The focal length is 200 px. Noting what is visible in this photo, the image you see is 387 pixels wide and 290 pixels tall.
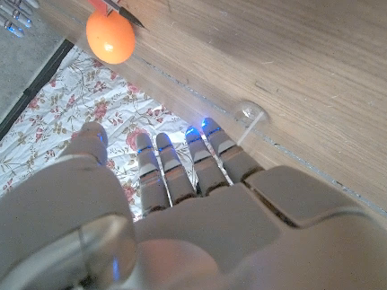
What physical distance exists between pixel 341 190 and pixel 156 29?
0.388 metres

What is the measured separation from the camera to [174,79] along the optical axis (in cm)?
42.2

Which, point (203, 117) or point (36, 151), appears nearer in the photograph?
point (203, 117)

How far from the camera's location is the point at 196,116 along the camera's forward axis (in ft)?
1.777

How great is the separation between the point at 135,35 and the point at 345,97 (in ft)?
1.090

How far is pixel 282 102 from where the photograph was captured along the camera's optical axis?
10.07 inches

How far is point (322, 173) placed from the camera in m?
0.351

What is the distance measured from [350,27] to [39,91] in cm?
101.9

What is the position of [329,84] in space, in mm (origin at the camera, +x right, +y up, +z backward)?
(121, 49, -192)

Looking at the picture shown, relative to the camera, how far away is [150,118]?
2.309 ft

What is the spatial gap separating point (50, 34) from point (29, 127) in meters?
0.366

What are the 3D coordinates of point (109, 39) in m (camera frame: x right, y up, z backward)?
(-0.129, 0.147, -0.302)

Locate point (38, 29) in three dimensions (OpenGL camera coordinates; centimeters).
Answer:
(-62.2, 42.4, -77.6)

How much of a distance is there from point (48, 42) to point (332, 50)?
3.402ft

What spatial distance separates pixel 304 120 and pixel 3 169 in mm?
1020

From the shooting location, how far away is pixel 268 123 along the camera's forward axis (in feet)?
1.056

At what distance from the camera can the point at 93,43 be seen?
0.309m

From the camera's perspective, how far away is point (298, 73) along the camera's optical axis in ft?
0.665

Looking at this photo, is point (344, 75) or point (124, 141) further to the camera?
point (124, 141)

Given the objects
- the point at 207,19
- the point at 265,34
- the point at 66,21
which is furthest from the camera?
the point at 66,21

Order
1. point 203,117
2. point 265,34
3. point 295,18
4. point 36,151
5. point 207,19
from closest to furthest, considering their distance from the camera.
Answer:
point 295,18
point 265,34
point 207,19
point 203,117
point 36,151

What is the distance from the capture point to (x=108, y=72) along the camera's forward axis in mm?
770

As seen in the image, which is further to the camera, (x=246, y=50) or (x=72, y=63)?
(x=72, y=63)
